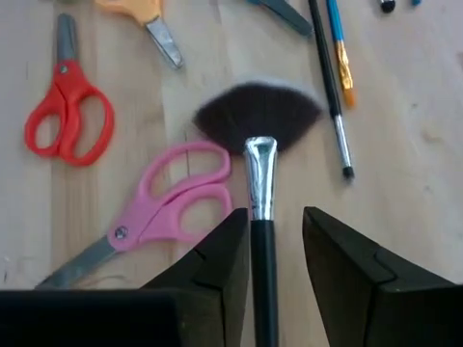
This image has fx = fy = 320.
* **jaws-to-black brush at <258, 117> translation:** 0.6 cm to the left; 2.2 cm up; 8.0 cm forward
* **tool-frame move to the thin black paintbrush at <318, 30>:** 3.2 cm to the right; 7.0 cm up; 12.0 cm forward
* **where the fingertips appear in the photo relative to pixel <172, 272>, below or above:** above
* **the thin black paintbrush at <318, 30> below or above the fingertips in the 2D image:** above
